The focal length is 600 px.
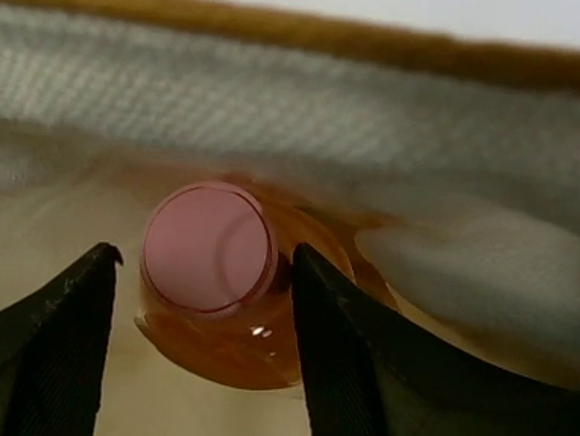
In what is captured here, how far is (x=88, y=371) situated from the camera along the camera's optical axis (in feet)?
0.369

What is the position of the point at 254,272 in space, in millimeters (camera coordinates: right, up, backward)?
(-8, -11, -125)

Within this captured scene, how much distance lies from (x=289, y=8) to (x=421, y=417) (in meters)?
0.352

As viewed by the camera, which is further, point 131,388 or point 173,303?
point 131,388

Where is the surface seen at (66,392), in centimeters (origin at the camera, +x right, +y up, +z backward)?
(-3.7, -2.9, -9.6)

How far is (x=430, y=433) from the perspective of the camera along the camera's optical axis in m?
0.059

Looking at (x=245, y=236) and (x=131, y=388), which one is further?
(x=131, y=388)

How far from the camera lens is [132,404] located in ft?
1.025

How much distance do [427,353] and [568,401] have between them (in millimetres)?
44

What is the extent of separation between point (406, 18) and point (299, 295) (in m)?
0.280

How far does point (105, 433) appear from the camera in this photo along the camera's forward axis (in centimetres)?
31.0

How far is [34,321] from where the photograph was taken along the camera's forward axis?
3.56 inches

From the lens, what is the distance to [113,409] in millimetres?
312

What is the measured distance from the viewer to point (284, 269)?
0.136m

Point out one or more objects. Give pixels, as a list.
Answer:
- orange-pink bottle [219,342]

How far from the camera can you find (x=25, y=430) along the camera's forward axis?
7.5 centimetres

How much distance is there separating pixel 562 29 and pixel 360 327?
32.0 centimetres
